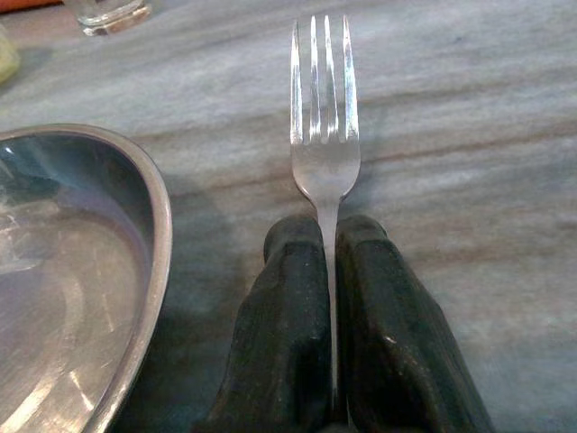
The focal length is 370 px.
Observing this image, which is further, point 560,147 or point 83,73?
point 83,73

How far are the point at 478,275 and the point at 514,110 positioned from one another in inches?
2.73

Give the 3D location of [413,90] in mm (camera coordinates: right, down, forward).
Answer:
(49, -48, 143)

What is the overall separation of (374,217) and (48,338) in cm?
10.3

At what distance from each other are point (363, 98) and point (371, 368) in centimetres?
10.9

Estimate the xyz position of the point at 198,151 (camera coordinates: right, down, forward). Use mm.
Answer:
(-36, -25, 145)

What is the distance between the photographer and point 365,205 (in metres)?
0.111

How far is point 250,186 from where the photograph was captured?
125 mm

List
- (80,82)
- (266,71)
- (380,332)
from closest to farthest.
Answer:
(380,332)
(266,71)
(80,82)

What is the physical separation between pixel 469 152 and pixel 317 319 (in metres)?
0.087

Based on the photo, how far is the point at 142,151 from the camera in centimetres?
10.9

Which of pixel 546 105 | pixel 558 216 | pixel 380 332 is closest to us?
pixel 380 332

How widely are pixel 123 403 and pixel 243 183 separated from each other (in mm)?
78

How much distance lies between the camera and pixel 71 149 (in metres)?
0.124

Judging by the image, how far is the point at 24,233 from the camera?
13.3 centimetres

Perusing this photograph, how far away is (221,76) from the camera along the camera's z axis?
18.2cm

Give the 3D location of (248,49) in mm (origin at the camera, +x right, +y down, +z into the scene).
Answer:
(-22, -88, 196)

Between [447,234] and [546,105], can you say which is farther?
[546,105]

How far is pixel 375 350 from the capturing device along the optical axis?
2.42 inches

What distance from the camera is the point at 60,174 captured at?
131mm

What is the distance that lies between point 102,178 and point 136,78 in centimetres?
10.1

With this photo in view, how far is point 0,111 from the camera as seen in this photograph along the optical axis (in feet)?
0.686

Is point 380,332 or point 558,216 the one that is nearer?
point 380,332
